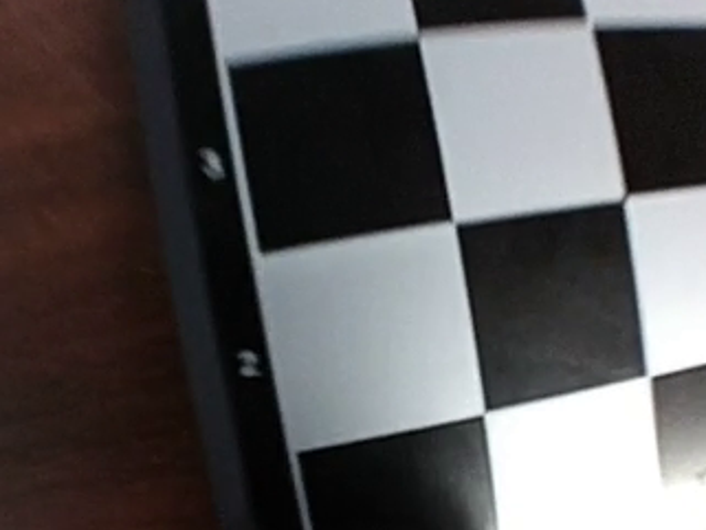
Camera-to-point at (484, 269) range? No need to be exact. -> approximately 12 cm
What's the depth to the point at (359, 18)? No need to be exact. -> approximately 12 cm
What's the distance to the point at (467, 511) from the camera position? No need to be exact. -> approximately 12 cm
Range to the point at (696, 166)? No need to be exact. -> approximately 13 cm
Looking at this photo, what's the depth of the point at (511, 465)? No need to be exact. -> approximately 12 cm
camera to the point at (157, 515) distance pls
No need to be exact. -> approximately 13 cm
